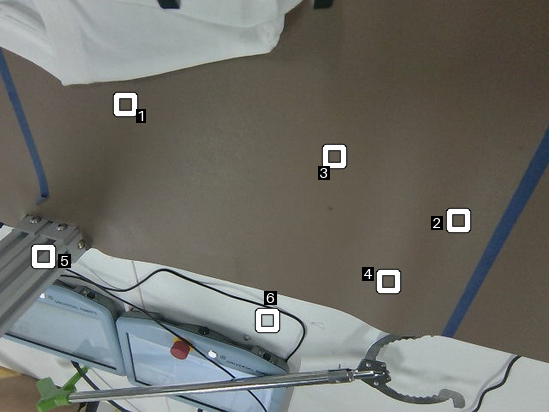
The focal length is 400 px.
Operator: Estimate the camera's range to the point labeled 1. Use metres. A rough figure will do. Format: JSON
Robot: {"value_m": 0.30}
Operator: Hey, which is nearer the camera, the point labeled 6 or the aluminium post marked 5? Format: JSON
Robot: {"value": "aluminium post marked 5"}
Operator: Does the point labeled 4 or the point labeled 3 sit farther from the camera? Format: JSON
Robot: {"value": "point labeled 4"}
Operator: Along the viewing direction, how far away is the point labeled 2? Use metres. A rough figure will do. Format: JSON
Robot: {"value_m": 0.28}
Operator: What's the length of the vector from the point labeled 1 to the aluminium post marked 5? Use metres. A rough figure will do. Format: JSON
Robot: {"value_m": 0.17}
